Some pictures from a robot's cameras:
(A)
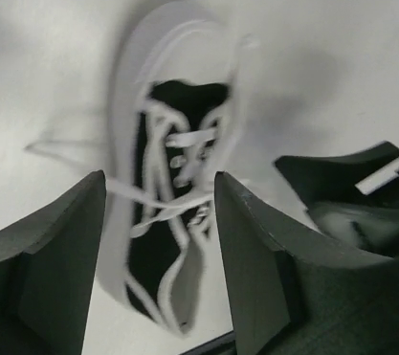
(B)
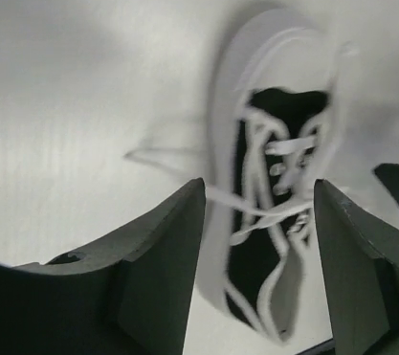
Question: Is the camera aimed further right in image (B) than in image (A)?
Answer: no

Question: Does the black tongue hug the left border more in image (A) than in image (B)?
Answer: yes

